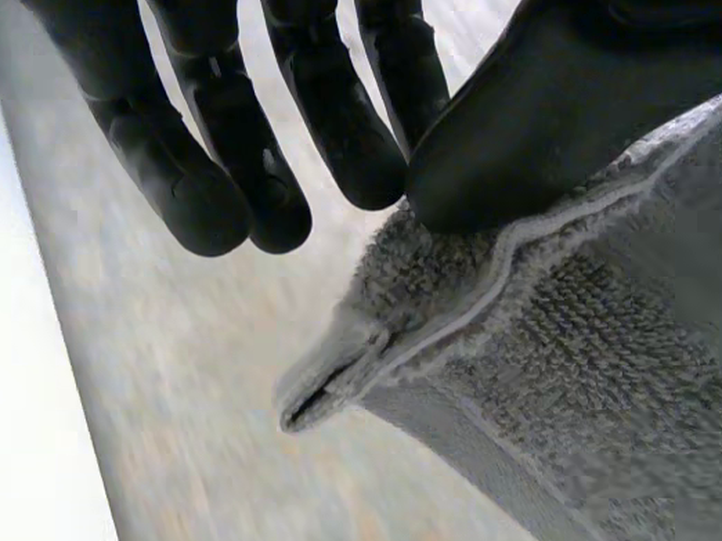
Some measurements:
For the log: distance between the spot at [40, 410] and the spot at [423, 490]?
1) 436 mm
2) 217 mm
1)

quick check: the spot at [307, 475] or the spot at [58, 181] closer to cam?
1) the spot at [307, 475]
2) the spot at [58, 181]
1)

What's the distance from my viewpoint to the spot at [40, 410]?
1) 152 mm
2) 1213 mm
3) 304 mm
4) 607 mm
4)

